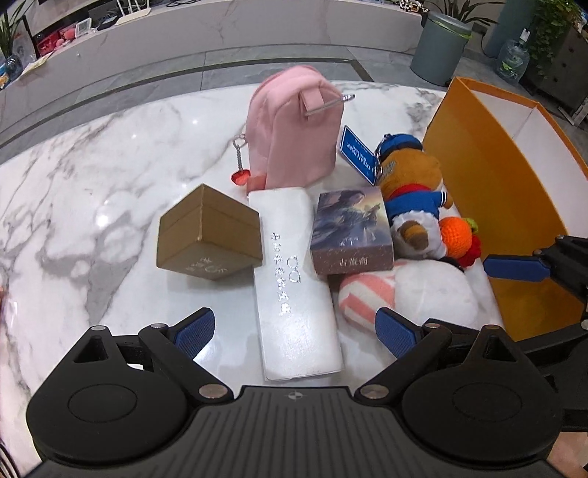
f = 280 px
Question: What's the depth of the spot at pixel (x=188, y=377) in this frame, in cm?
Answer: 6

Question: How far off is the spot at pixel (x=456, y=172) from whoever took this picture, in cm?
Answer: 27

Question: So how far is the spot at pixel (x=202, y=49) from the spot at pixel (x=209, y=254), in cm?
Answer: 152

